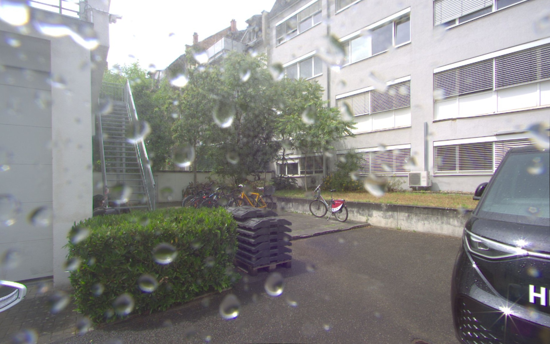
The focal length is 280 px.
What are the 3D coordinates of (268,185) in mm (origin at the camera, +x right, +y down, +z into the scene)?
(-447, 485, 17795)

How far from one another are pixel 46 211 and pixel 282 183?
11.4 m

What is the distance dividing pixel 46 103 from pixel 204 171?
33.7 feet

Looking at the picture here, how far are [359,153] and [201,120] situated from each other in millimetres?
8429

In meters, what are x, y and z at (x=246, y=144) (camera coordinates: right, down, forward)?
(-1.56, -1.72, 15.27)

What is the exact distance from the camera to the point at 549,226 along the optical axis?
2.04 metres

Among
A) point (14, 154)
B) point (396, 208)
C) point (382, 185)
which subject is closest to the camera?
point (14, 154)

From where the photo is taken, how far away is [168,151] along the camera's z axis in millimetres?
15598

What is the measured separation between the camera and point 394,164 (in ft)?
53.1

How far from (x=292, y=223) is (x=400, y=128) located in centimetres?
803

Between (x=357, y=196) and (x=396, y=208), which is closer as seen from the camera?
(x=396, y=208)

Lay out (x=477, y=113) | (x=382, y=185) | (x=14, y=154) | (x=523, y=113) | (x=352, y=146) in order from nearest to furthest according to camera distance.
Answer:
(x=14, y=154) → (x=523, y=113) → (x=477, y=113) → (x=382, y=185) → (x=352, y=146)

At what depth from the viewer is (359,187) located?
44.3 feet

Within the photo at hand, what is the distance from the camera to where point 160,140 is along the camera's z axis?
51.2ft

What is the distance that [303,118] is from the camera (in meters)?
12.1

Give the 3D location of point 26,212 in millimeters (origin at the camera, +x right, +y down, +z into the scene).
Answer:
(-4105, 563, 4641)

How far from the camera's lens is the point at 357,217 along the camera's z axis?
354 inches

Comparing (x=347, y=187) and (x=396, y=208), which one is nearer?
(x=396, y=208)

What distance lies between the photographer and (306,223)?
8.85 meters

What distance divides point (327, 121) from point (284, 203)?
13.6 feet

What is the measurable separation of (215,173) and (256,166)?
293 centimetres

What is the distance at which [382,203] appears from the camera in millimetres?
8459
